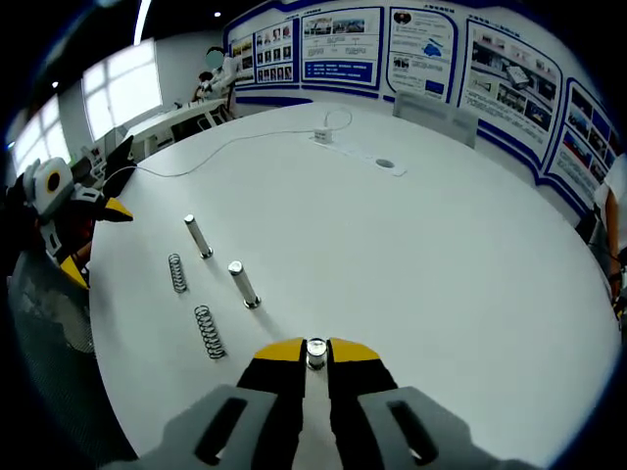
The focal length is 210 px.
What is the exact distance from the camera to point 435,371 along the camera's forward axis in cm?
13.7

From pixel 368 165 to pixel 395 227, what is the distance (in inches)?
7.17

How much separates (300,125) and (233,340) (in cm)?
63.3

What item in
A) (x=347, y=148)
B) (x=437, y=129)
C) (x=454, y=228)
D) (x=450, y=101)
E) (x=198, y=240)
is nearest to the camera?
(x=198, y=240)

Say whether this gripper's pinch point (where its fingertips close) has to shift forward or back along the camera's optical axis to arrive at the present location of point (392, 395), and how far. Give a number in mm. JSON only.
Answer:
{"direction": "back", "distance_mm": 73}

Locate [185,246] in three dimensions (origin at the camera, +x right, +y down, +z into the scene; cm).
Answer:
(-17.5, 0.6, 23.5)

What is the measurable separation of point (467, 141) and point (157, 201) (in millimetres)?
1170

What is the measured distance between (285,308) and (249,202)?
182mm

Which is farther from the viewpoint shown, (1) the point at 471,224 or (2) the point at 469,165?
(2) the point at 469,165

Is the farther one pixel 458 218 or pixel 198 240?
pixel 458 218

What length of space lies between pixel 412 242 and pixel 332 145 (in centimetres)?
32.9

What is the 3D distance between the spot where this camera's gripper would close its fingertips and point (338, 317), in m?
0.057

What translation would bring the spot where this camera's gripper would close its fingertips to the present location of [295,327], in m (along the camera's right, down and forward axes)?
(-0.023, 0.014, 0.047)

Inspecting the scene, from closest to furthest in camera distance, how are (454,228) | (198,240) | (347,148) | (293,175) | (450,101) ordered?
(198,240) → (454,228) → (293,175) → (347,148) → (450,101)

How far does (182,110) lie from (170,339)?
8.400 ft

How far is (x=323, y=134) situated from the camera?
0.442m

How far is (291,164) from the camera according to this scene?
382 mm

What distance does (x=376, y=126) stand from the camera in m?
0.625

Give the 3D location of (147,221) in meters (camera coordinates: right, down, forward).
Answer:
(-0.298, -0.035, 0.271)

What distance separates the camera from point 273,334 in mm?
167

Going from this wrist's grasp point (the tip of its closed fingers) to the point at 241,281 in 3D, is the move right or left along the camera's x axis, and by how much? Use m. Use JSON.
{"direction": "left", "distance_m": 0.063}

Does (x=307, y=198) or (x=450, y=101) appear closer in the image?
(x=307, y=198)

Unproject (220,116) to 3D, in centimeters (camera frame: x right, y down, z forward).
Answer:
(-115.0, -150.5, 193.5)

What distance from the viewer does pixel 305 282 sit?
0.206m

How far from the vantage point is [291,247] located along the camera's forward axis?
0.237 m

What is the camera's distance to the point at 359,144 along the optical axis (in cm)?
47.6

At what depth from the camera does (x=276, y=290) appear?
0.199 metres
